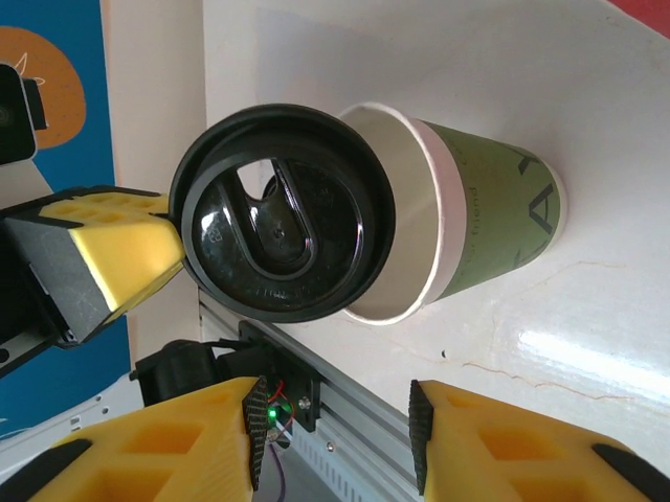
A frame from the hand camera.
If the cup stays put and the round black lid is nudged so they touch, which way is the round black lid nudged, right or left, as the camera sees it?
right

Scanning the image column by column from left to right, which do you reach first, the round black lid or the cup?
the round black lid

